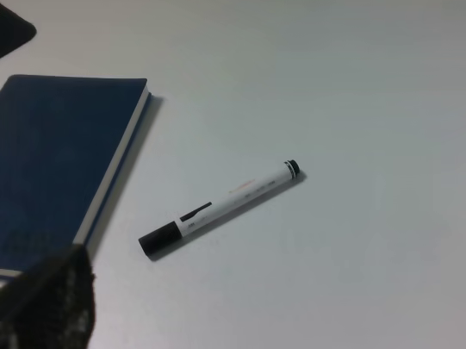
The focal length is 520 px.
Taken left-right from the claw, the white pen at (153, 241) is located 9.8 cm left.
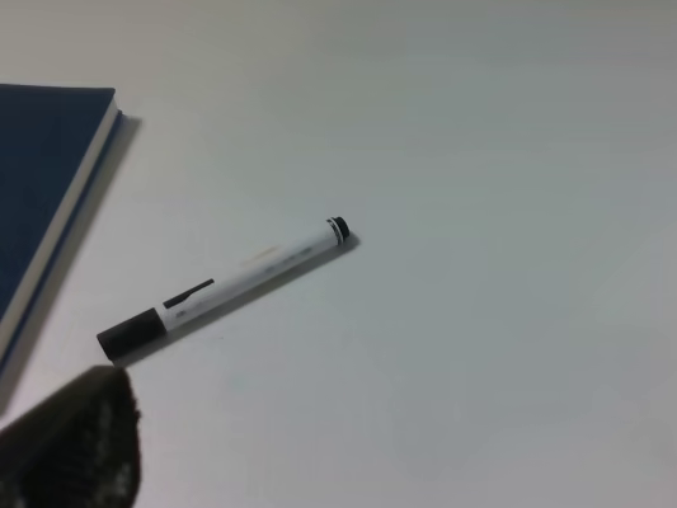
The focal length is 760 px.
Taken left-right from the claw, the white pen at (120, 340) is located 14.9 cm left.
